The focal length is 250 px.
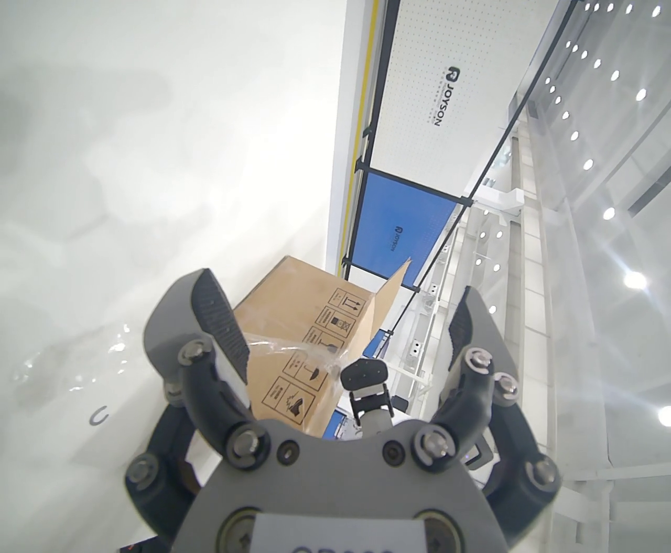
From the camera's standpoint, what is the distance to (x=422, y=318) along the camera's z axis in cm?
648.6

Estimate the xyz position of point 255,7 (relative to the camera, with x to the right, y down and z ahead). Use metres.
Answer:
(-0.069, -0.213, 0.183)

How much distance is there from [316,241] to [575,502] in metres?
5.891

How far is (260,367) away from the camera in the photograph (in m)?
0.285

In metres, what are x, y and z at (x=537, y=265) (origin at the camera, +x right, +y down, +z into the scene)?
(4.410, -0.257, 5.554)

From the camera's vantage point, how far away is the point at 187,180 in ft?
0.654

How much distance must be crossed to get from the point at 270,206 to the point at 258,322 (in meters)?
0.151

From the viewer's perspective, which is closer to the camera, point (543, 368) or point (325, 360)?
point (325, 360)

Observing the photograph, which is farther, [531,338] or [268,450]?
[531,338]

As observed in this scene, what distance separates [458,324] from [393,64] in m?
2.416

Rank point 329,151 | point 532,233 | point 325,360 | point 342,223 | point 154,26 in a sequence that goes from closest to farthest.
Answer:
point 154,26 < point 325,360 < point 329,151 < point 342,223 < point 532,233

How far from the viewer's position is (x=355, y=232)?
325.2cm

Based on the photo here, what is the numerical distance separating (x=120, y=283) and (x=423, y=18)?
92.50 inches

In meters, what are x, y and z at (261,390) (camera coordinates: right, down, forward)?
(-0.089, 0.125, 0.271)

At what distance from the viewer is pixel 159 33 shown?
0.136 meters

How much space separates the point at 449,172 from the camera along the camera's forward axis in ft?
7.399

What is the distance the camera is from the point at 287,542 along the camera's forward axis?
4.4 centimetres

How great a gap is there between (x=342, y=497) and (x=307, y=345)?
0.261 metres

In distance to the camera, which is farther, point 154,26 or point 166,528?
point 154,26

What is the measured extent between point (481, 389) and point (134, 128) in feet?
0.746

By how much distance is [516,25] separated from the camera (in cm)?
139.9

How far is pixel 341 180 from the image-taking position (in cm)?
233.0

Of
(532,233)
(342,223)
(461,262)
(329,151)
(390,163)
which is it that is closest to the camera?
(329,151)
